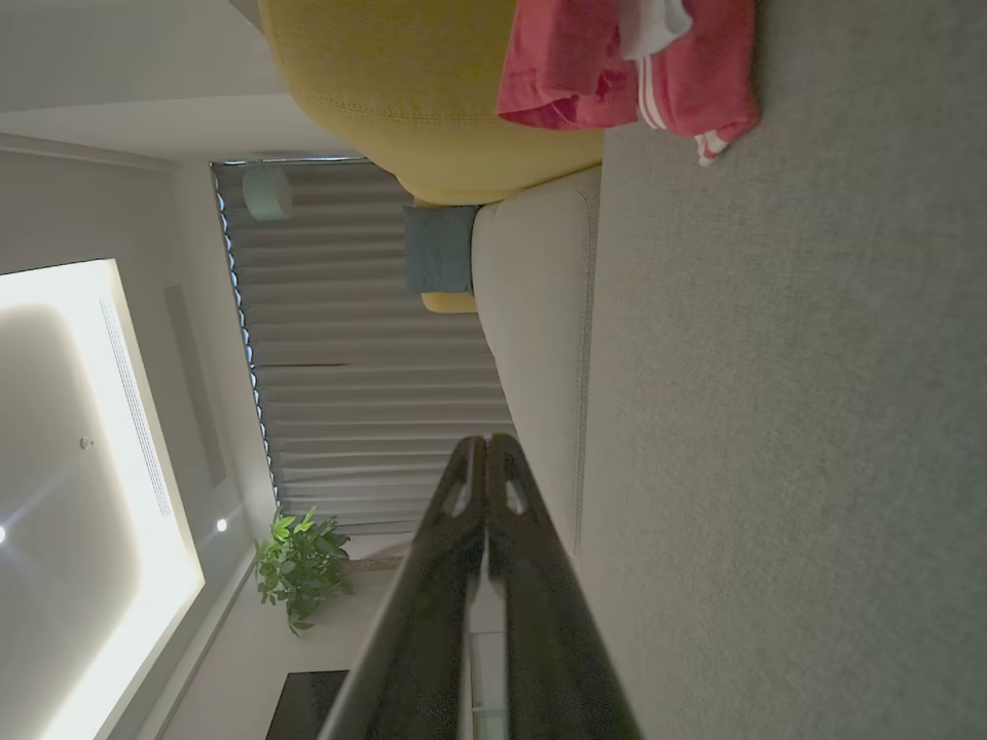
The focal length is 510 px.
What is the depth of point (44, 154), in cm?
229.9
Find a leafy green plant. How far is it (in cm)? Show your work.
Location: (303, 564)
Endpoints: (298, 517), (307, 628)
Size in pixels = √((307 − 298)² + (628 − 517)²) = 111 px
Actual size ≈ 77.2 cm
Depth = focal length × actual size ÷ size in pixels = 510 × 77.2 ÷ 111 = 354.7 cm
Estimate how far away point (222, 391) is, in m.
3.962
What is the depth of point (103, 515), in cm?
295.2
